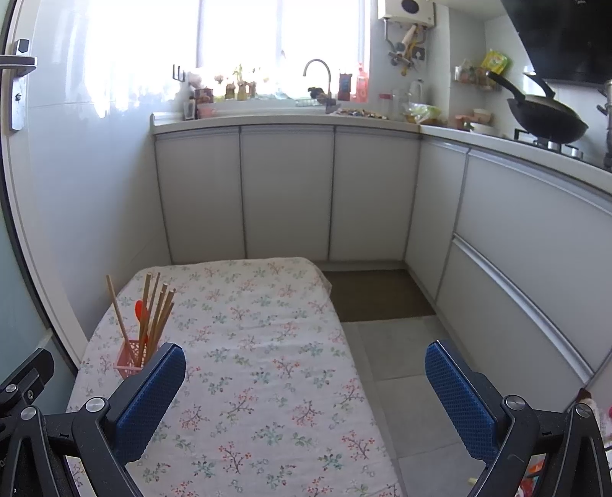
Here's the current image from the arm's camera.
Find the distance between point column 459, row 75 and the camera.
1112 millimetres

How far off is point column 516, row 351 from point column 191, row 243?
1334 millimetres

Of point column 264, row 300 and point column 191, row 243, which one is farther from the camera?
Point column 191, row 243

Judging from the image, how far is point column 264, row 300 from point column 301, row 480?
459 millimetres

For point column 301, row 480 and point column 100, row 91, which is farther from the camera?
Point column 100, row 91

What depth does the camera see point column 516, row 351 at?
580 millimetres

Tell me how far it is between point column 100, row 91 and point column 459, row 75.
1586 millimetres

